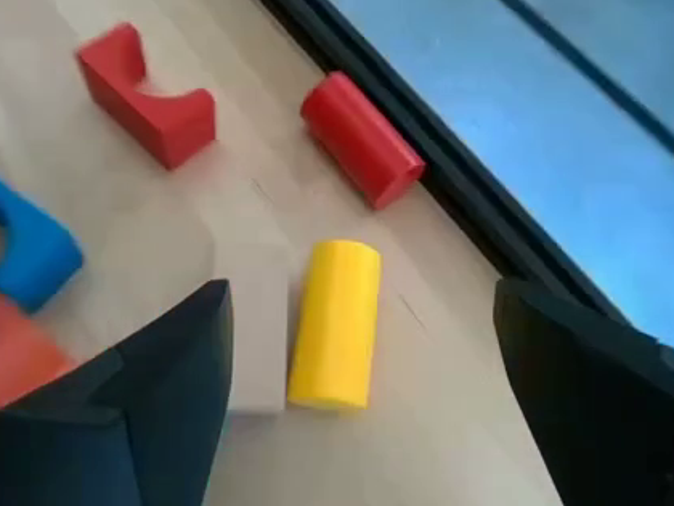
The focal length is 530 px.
**Question:** Looking at the frame, which way is the yellow cylinder @ column 334, row 325 from the red cylinder @ column 360, row 138, up or down?
**Answer:** down

**Question:** Does 11 centimetres of forward motion undershoot the yellow cylinder @ column 334, row 325, in terms of where the gripper's fingertips end up? Reply YES or NO.
**Answer:** NO.

